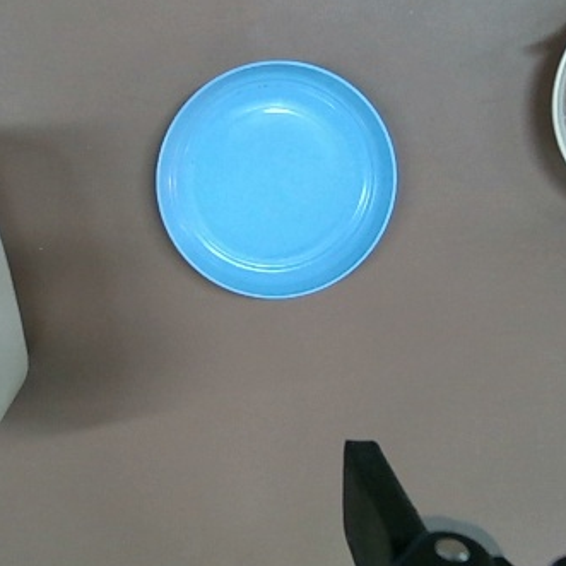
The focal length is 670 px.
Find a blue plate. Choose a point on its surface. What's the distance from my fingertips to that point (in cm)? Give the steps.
Where the fingertips would meet: at (151, 456), depth ≈ 16.4 cm
Blue plate: at (277, 163), depth ≈ 56.1 cm
Ahead = object depth − fingertip depth = 56.1 − 16.4 = 39.7 cm
Right of the fingertips ≈ 8.2 cm
Down from the fingertips ≈ -9.8 cm
Total distance = √(ahead² + right² + down²) = √(39.7² + 8.2² + (-9.8)²) = 41.7 cm
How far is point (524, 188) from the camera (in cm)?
57.4
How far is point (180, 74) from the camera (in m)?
0.558
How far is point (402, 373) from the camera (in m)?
0.603
